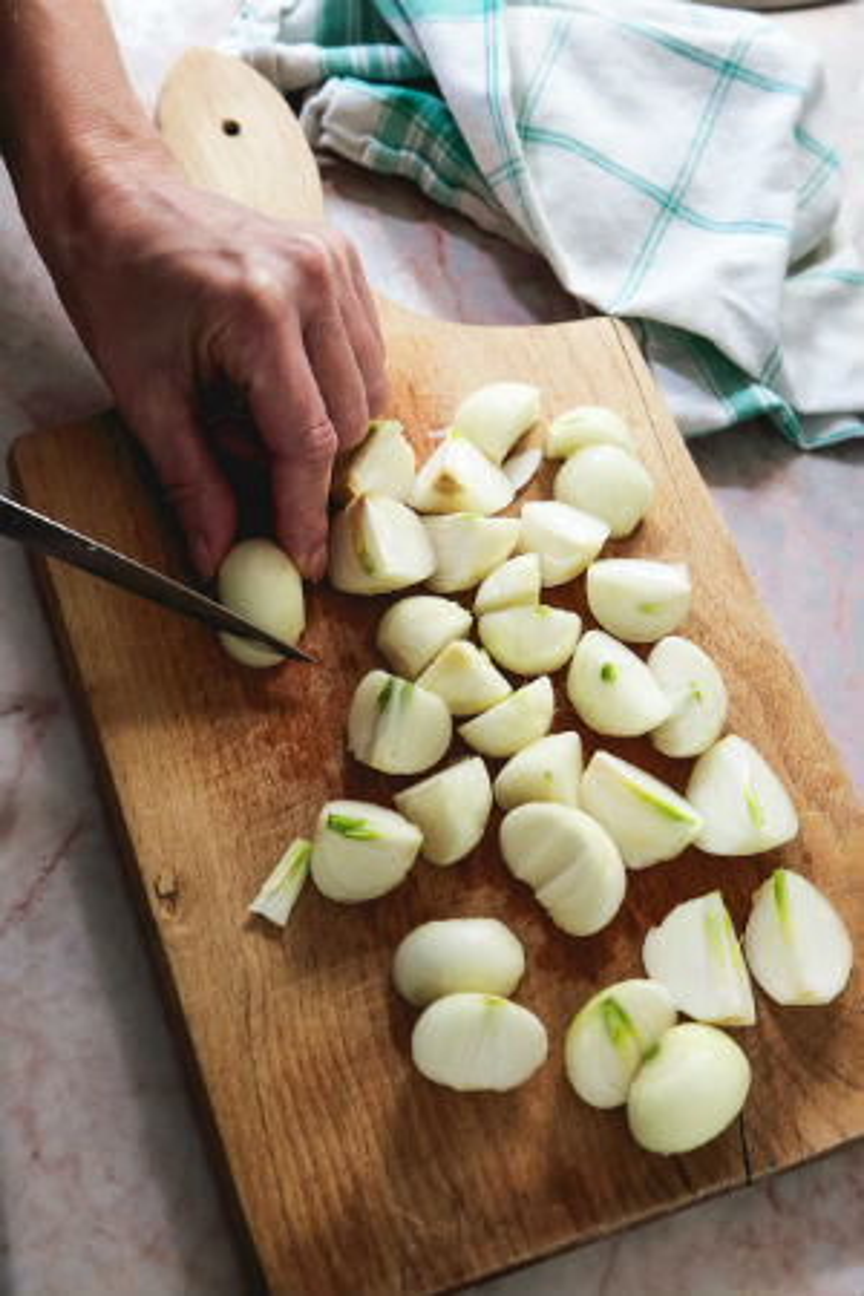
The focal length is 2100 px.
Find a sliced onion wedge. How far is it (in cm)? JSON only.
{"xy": [796, 943], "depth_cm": 61.7}
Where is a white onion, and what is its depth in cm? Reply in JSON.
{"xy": [456, 960], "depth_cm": 59.5}
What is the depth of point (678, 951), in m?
0.61
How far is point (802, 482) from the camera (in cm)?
76.7
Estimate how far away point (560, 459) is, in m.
0.70
